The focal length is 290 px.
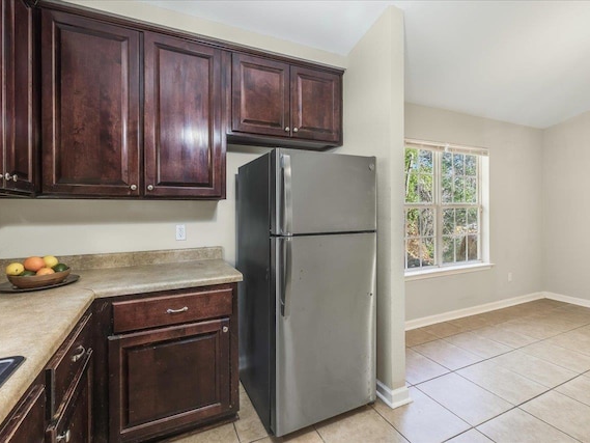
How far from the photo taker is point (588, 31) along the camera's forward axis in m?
2.52

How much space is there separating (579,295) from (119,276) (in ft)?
17.9

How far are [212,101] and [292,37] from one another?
87 cm

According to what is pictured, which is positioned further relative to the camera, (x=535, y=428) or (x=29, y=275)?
(x=535, y=428)

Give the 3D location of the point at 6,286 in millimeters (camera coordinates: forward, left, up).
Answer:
(1368, 1423, -322)

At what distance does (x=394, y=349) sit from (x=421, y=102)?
8.45ft

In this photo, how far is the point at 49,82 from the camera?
1499 millimetres

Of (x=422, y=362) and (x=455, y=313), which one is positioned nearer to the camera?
(x=422, y=362)

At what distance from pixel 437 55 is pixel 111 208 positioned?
2.83 metres

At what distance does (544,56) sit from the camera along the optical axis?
9.00 feet

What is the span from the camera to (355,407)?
1831 mm

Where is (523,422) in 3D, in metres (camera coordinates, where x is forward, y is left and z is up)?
(1.83, -1.39, -1.23)

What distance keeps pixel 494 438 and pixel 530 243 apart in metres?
3.49

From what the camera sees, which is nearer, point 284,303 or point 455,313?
point 284,303

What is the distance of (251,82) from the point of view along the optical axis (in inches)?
78.4

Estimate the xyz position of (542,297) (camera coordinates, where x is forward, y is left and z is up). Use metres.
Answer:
(4.39, -3.61, -1.10)

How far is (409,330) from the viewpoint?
3199mm

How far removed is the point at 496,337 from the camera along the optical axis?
3.03 m

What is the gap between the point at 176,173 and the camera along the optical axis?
1.79 metres

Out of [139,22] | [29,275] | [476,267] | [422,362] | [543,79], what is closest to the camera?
[29,275]

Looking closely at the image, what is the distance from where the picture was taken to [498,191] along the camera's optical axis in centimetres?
391

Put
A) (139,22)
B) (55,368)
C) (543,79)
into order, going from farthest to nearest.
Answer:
(543,79) → (139,22) → (55,368)

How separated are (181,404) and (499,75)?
3801 millimetres
